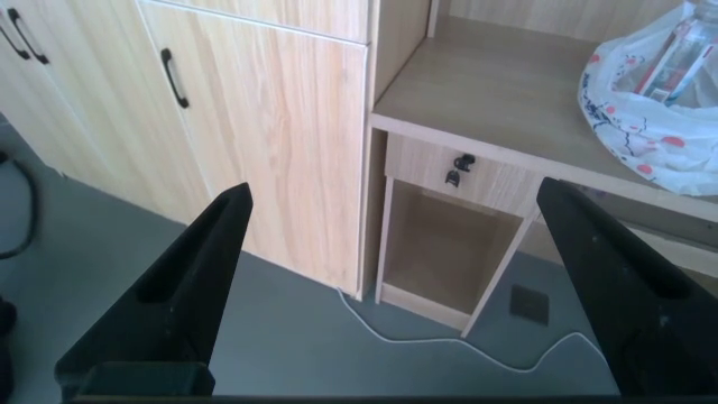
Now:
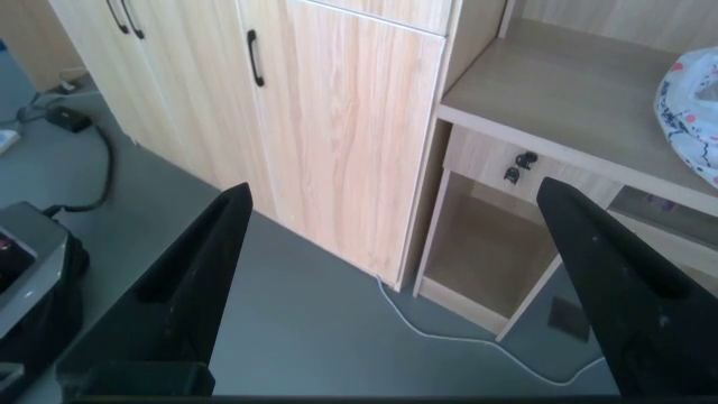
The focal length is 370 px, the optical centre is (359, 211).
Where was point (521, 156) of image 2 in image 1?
[458, 159]
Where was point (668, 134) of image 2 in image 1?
[592, 125]
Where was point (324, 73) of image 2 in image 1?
[250, 89]
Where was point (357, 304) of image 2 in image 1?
[319, 319]
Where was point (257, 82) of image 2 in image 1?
[181, 103]
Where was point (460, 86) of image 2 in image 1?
[392, 92]
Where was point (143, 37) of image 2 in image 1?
[47, 62]
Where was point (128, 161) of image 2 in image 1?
[55, 195]
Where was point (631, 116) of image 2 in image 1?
[559, 108]
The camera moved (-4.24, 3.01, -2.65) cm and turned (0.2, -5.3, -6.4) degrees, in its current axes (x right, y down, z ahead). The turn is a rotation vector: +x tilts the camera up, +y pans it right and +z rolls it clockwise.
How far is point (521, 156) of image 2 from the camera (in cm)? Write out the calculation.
In image 1: (458, 159)
Lens distortion: small
Corrected for the turn = (458, 159) rotated by (-0.2, 5.3, 6.4) degrees = (501, 172)
Parallax in x = 501 - 521 = -20 px
Pixels from centre = 501 - 359 = 142 px
Depth = (focal length × move right - pixels from centre × move ahead) / parallax = (370 × (-4.24) - 142 × (-2.65)) / (-20) = (-1568.8 - (-376.3)) / (-20) = -1192.5 / (-20) = 59.6 cm
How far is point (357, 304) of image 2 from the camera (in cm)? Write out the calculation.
In image 1: (319, 319)
Lens distortion: small
Corrected for the turn = (319, 319) rotated by (-0.2, 5.3, 6.4) degrees = (342, 316)
Parallax in x = 342 - 357 = -15 px
Pixels from centre = 342 - 359 = -17 px
Depth = (focal length × move right - pixels from centre × move ahead) / parallax = (370 × (-4.24) - (-17) × (-2.65)) / (-15) = (-1568.8 - 45.05) / (-15) = -1613.85 / (-15) = 107.6 cm
